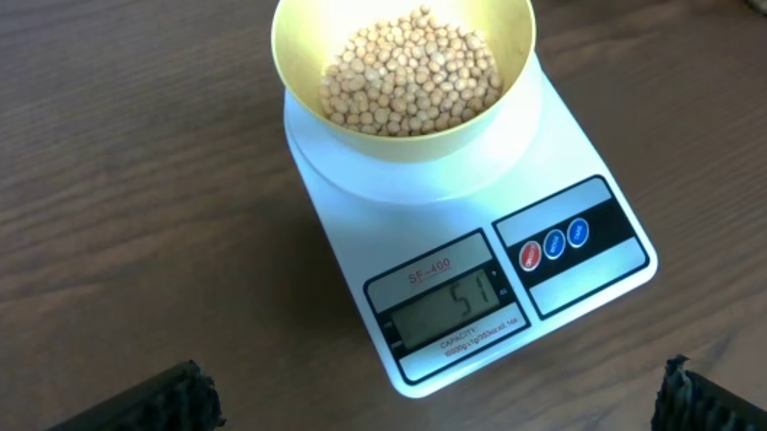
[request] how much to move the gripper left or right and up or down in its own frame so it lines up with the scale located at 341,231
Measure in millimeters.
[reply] left 50; down 34
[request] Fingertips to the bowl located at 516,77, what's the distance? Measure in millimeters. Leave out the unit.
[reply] 156
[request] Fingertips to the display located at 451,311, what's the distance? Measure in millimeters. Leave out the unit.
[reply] 138
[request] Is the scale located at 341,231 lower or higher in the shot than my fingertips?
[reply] higher
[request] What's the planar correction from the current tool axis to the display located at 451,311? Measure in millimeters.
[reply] right 6; down 65
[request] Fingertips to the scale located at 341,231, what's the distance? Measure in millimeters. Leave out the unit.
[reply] 158
